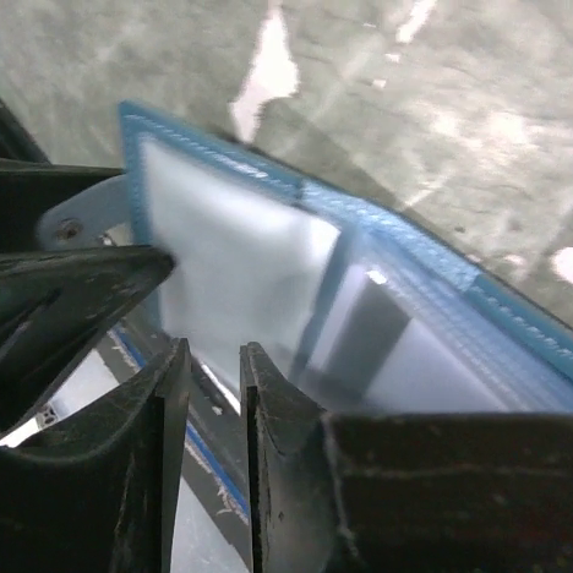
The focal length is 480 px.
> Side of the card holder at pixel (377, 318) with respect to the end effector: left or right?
right
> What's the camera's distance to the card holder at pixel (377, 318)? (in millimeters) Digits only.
100
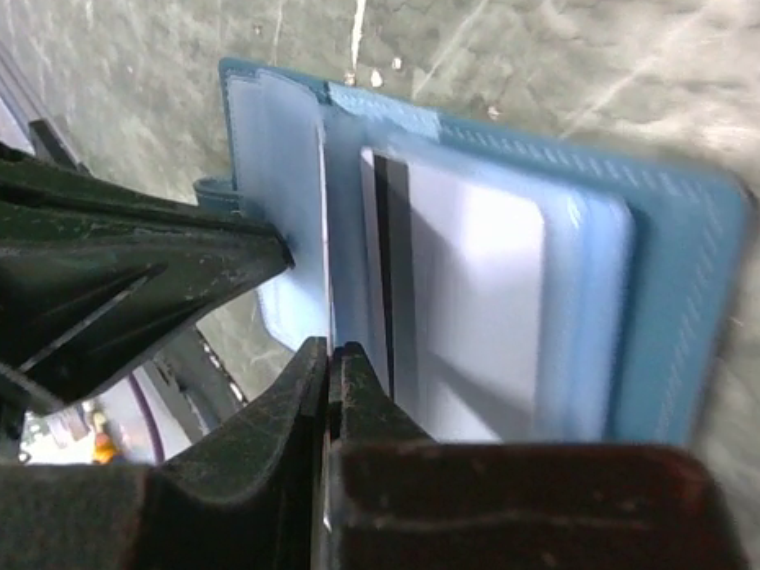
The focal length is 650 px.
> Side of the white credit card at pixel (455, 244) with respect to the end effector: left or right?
right
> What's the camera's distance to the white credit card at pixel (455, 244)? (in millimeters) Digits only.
135
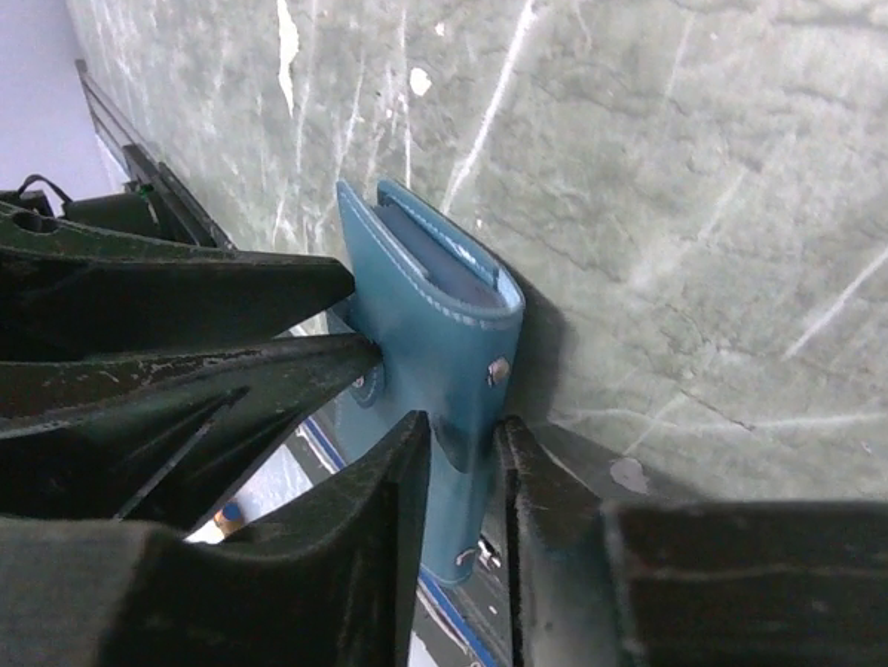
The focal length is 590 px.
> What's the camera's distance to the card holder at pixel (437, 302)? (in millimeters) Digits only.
129
